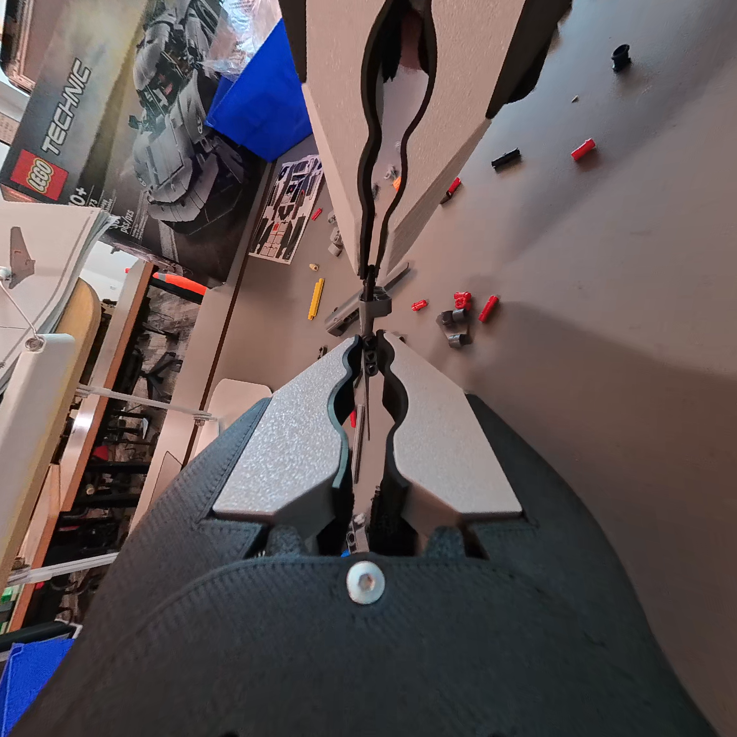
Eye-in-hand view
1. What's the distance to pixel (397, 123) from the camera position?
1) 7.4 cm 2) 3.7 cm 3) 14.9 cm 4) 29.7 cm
4
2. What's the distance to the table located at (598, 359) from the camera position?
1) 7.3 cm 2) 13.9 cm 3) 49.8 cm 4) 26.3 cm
2
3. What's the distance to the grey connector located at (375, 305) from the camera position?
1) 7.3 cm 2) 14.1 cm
2
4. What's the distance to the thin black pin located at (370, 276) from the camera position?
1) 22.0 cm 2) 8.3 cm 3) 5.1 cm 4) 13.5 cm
4
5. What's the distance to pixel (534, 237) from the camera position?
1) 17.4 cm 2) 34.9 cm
1
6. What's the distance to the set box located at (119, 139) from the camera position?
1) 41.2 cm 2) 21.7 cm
1
